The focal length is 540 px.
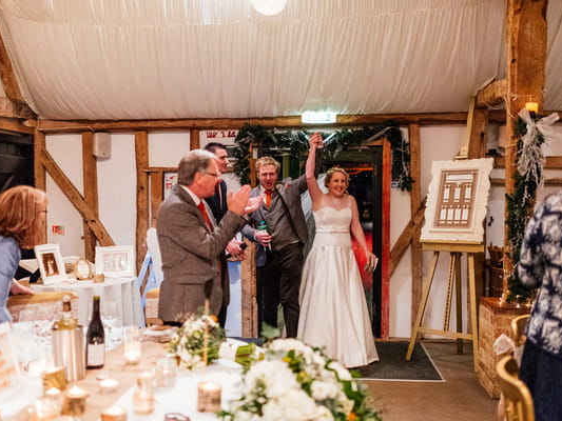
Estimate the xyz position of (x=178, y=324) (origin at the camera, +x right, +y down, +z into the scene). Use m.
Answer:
(-0.51, 0.57, 2.67)

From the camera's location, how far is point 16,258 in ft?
8.68

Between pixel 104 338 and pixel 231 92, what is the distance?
12.2 feet

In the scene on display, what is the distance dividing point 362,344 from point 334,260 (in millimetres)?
697

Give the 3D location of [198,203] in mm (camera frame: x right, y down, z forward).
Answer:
(-398, -33, 2599)

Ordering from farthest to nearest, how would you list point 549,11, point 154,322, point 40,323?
point 549,11 > point 154,322 > point 40,323

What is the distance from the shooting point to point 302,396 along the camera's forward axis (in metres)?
1.16

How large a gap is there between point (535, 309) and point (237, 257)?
186 centimetres

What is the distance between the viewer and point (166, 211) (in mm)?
2475

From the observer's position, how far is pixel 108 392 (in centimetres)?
166

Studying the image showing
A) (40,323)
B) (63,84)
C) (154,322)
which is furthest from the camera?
(63,84)

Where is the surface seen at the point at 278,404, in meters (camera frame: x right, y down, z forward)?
(0.00, 0.42, 1.16)

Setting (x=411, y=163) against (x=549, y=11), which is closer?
(x=549, y=11)

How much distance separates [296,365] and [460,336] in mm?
3515

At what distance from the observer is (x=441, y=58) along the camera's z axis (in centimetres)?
496

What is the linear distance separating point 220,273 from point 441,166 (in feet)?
8.69

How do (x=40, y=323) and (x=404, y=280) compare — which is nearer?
(x=40, y=323)

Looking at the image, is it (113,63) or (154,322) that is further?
(113,63)

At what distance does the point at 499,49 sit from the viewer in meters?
4.81

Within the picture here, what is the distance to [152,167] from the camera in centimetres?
582

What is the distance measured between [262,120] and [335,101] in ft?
2.62

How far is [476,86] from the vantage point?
513cm

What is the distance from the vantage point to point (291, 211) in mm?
4497
